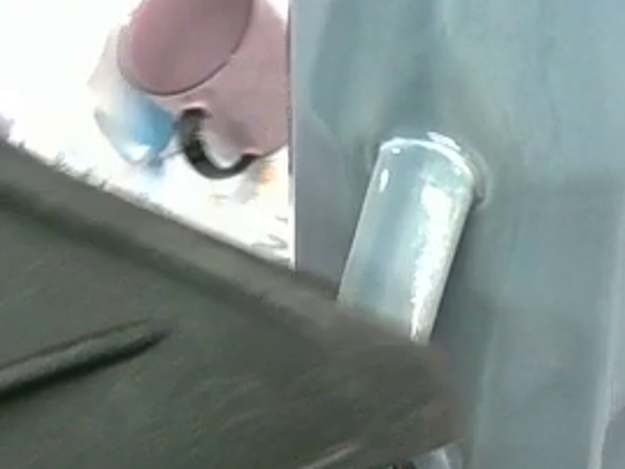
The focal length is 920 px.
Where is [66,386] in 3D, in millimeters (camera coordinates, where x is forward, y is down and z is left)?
(104, 17, 28)

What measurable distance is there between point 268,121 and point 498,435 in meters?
0.420

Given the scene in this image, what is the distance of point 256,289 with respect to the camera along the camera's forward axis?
0.348 ft

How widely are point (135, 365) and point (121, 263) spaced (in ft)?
0.039

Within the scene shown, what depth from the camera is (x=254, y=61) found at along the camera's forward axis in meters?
0.517

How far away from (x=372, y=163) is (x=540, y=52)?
0.091ft

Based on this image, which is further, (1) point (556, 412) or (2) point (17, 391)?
(1) point (556, 412)

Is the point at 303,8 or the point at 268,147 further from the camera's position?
the point at 268,147

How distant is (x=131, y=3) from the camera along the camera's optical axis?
692 mm

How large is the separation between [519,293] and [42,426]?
71mm

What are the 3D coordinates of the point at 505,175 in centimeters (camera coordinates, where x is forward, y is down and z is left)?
(12.7, -0.8, -2.7)

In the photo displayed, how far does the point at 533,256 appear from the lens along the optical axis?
13.2 cm

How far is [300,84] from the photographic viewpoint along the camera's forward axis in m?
0.141

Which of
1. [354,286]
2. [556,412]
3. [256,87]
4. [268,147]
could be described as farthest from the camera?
[268,147]

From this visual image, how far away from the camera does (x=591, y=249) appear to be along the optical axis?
5.21 inches

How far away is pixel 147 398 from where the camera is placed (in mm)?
105

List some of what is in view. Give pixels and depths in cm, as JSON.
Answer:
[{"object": "mug", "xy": [540, 142], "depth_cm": 12.5}]

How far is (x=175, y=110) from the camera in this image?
20.62 inches
